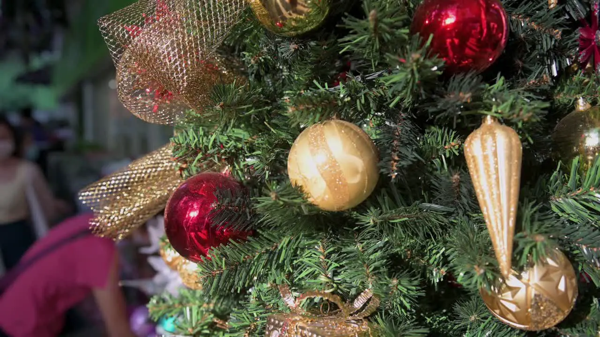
Which is more close to camera, the shiny red bauble at <198, 215> or the gold ornament ball at <535, 295>?
A) the gold ornament ball
B) the shiny red bauble
Answer:
A) the gold ornament ball
What's the biggest dimension of the gold ornament ball at <535, 295>?
A) 16 mm
B) 26 mm
C) 43 mm
D) 72 mm
Answer:
D) 72 mm
130 mm of clearance, enough for the shiny red bauble at <198, 215>?
A) Yes
B) No
Answer:
A) Yes
How long does the faceted gold ornament at <497, 183> measure from end to end?
A) 43 mm
B) 123 mm
C) 207 mm
D) 73 mm
Answer:
B) 123 mm
How far do you reckon the faceted gold ornament at <497, 183> is from the gold ornament ball at <535, 295>?
A) 200 mm
B) 98 mm
C) 843 mm
D) 411 mm
Answer:
B) 98 mm
